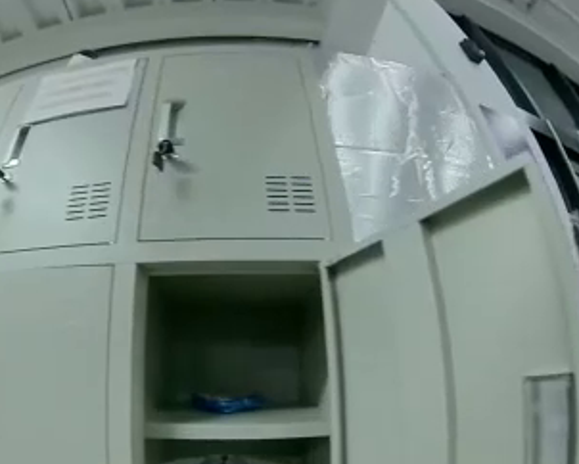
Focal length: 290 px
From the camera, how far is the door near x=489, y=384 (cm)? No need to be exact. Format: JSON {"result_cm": 19}
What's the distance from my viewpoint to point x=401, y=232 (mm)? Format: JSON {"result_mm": 292}
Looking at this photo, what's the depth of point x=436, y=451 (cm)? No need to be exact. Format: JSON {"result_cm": 20}
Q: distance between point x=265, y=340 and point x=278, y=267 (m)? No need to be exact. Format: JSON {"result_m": 0.39}
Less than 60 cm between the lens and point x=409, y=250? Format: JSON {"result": true}
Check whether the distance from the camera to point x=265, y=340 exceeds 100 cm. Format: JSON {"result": false}
